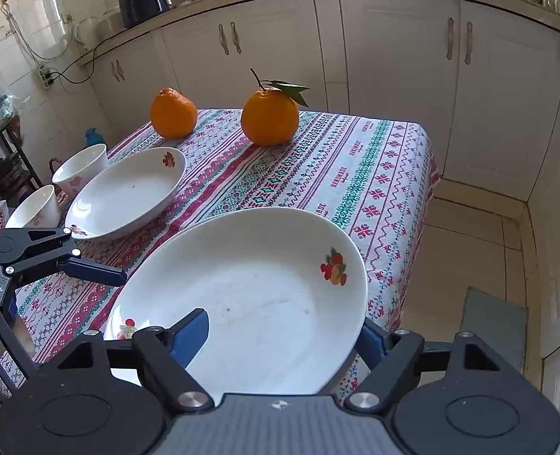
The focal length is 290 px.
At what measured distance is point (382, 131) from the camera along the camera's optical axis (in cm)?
39.2

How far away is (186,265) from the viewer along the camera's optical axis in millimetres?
203

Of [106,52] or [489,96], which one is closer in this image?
[489,96]

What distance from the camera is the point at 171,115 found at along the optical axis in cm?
43.6

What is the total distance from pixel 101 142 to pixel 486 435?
1.994m

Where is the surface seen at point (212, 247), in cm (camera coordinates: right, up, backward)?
(-4.9, -1.4, -20.6)

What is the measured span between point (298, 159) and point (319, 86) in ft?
2.535

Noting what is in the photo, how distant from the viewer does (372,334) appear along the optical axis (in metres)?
0.109

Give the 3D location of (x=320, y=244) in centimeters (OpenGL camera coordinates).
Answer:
(2.5, -1.0, -17.5)

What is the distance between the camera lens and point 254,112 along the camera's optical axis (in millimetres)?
360

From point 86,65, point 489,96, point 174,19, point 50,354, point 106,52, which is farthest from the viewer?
point 86,65

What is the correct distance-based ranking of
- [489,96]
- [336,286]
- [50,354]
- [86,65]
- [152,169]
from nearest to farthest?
[336,286] → [50,354] → [152,169] → [489,96] → [86,65]

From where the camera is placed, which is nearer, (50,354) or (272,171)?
(50,354)

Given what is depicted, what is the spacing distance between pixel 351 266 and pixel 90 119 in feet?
6.878

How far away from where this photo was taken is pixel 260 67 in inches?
40.52

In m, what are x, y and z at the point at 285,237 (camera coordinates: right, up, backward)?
(0.004, -0.007, -0.189)

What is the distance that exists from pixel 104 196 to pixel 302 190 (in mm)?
285

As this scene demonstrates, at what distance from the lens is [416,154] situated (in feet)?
1.124

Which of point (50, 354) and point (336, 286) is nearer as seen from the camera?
point (336, 286)

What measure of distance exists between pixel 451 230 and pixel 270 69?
909 millimetres

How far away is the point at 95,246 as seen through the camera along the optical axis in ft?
1.011

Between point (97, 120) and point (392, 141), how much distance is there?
1.998 metres

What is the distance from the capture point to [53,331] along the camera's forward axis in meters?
0.222
